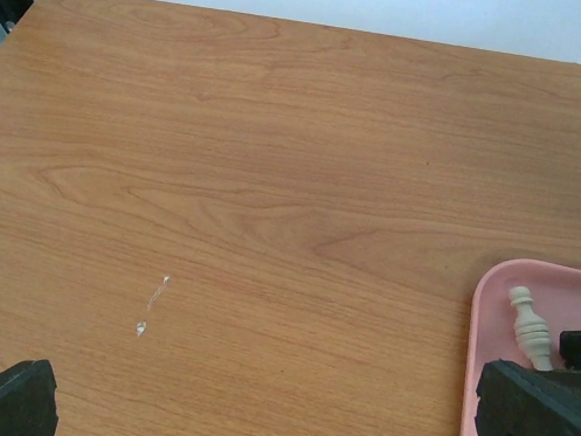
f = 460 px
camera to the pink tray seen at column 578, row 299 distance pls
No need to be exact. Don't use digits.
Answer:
twenty-six centimetres
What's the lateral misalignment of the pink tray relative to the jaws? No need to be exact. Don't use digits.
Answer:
right eighteen centimetres
